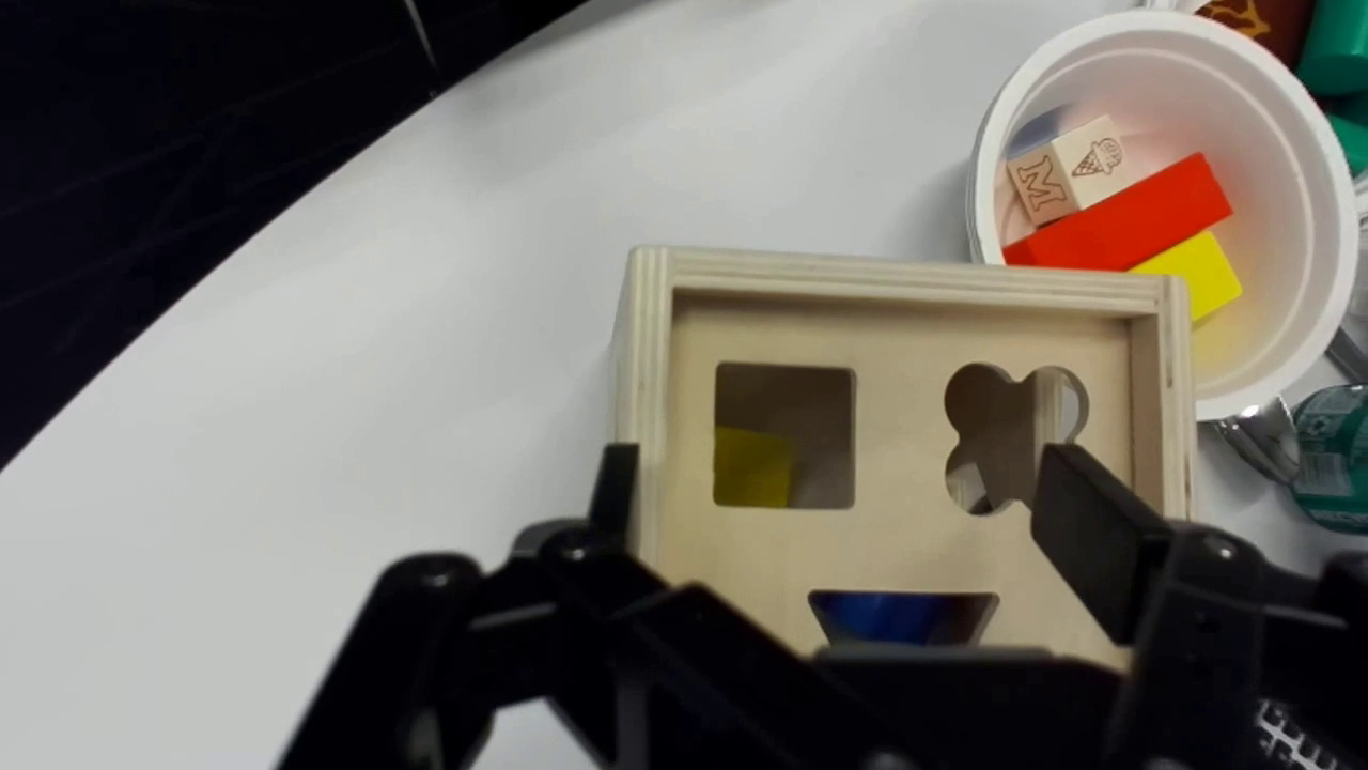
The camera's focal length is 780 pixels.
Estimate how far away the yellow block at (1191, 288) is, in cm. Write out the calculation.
Physical size ≈ 2.9 cm
Edge pixels: (1170, 248), (1205, 315)
Size in the image = sqrt((1205 - 1170)^2 + (315 - 248)^2) = 76 px
Depth = focal length * physical size / size in the image = 780 * 2.9 / 76 = 29.8 cm
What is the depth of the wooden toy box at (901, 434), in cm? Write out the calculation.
Physical size ≈ 7.6 cm
Edge pixels: (892, 590), (911, 263)
Size in the image = sqrt((911 - 892)^2 + (590 - 263)^2) = 328 px
Depth = focal length * physical size / size in the image = 780 * 7.6 / 328 = 18.1 cm
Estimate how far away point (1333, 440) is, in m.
0.32
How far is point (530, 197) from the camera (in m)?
0.32
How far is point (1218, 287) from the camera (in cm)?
30.3
